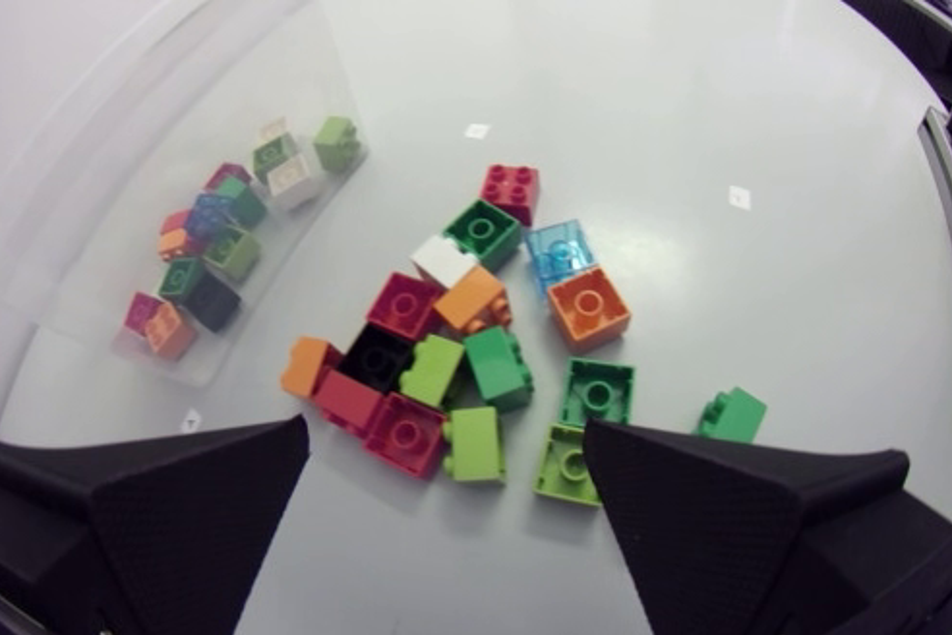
- Is the width of the green brick at <473, 463> above 50mm? Answer yes or no.
- no
- how far away is the orange duplo brick at <589, 308> from the translucent blue brick at <560, 248>
Give it in millimetres.
- 35mm
- How long would the green brick at <473, 463> be if I held it up to a ruler (millimetres)?
- 31mm
